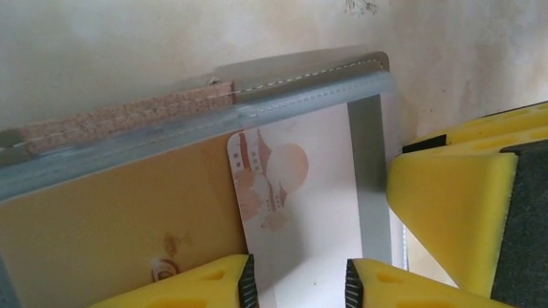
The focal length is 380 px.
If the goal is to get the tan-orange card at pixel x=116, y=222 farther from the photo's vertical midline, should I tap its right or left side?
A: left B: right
B

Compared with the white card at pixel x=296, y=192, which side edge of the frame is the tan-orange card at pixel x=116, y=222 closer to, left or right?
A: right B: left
B

